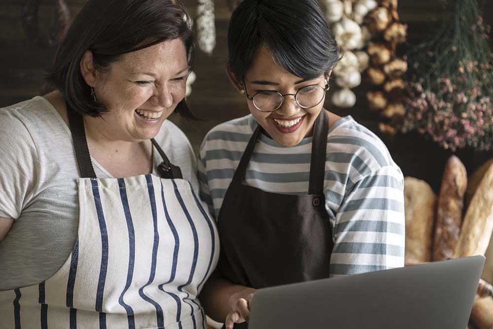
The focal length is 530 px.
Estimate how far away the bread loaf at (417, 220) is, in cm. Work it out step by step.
Edges: (419, 179), (419, 263)
Real size ≈ 34.0 cm
Size in pixels = 263 − 179 = 84 px
Distance from the camera = focal length × real size ÷ size in pixels = 530 × 34.0 ÷ 84 = 214.5 cm
